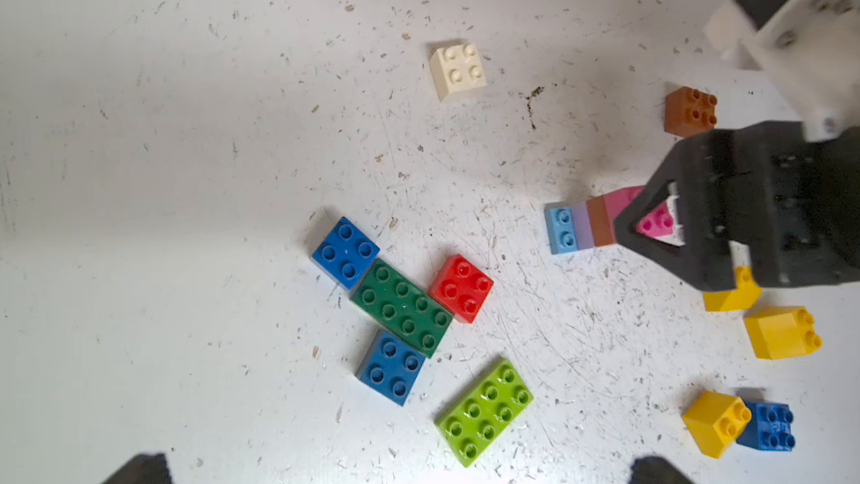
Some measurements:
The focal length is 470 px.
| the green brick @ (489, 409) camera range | 0.310 m |
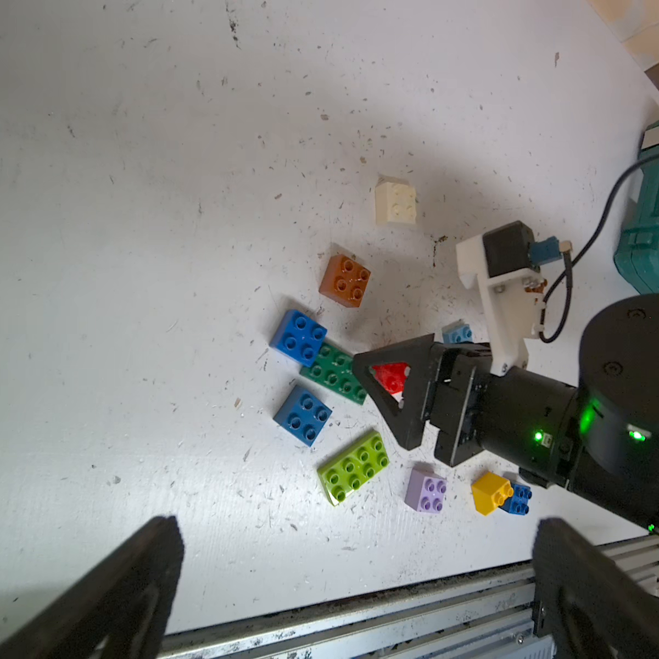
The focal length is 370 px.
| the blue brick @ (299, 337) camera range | 0.283 m |
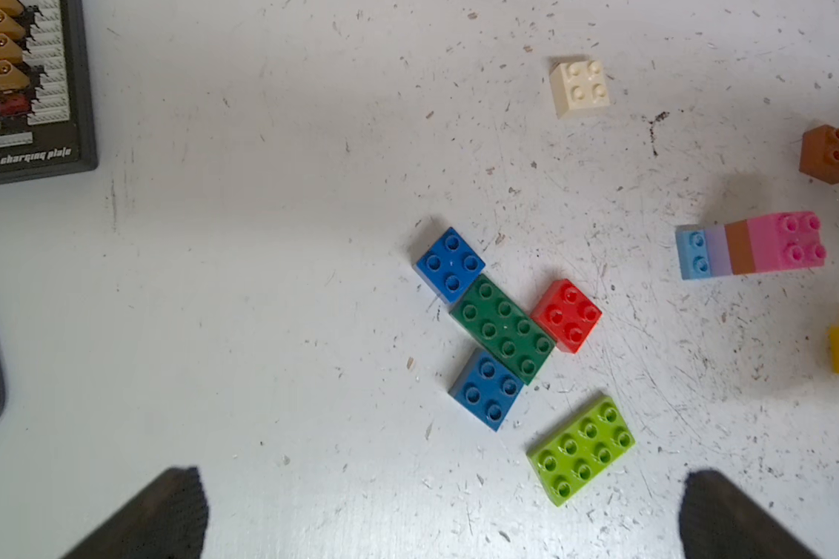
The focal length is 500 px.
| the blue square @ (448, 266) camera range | 0.298 m |
